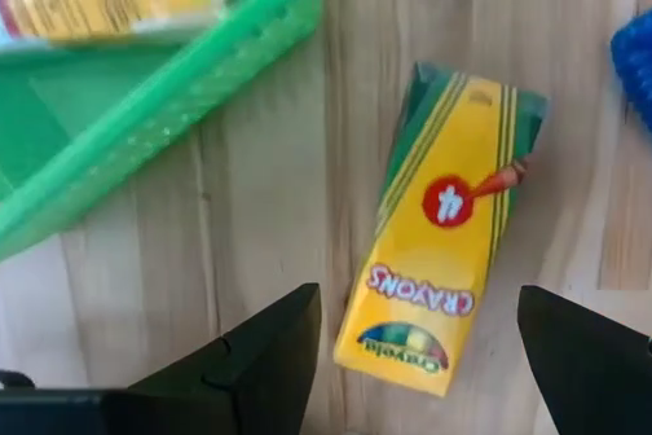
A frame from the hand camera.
How broad is the yellow crayon pack at (470, 122)?
A. 0.069 m B. 0.134 m C. 0.035 m D. 0.260 m
C
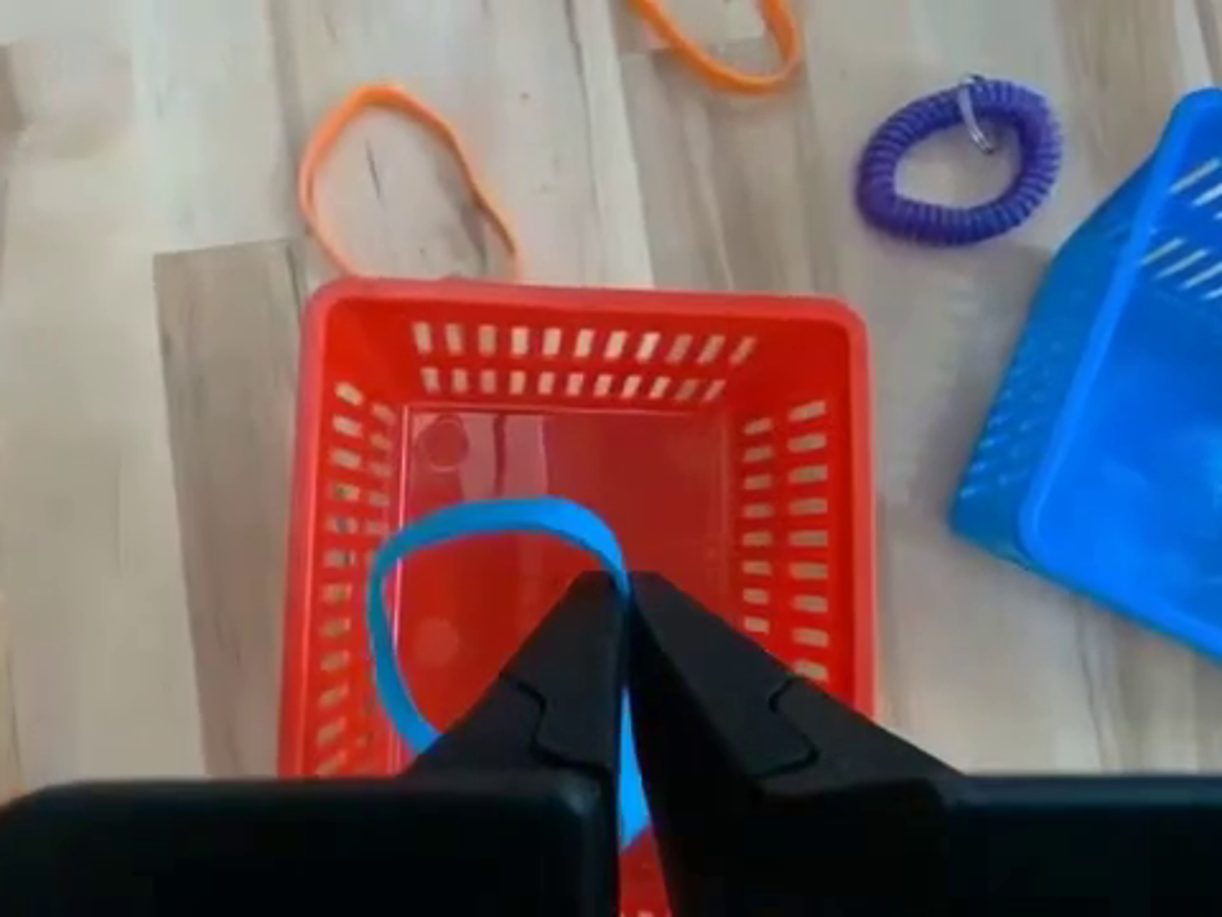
How broad is the purple coil?
A. 0.044 m B. 0.074 m C. 0.026 m D. 0.015 m
A
